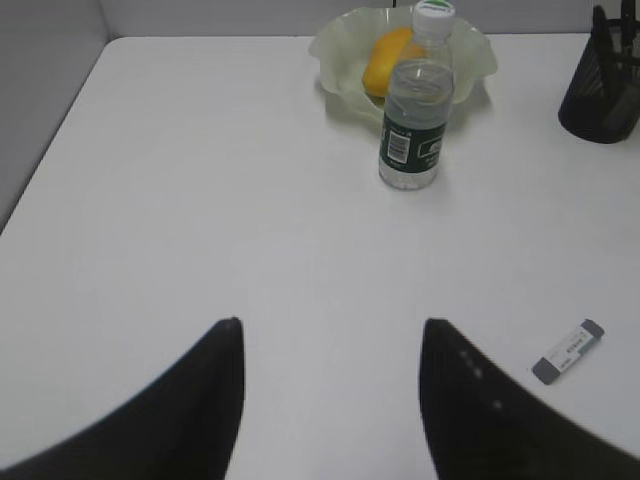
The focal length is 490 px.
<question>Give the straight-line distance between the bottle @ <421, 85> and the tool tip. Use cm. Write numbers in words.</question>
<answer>Thirty-three centimetres</answer>
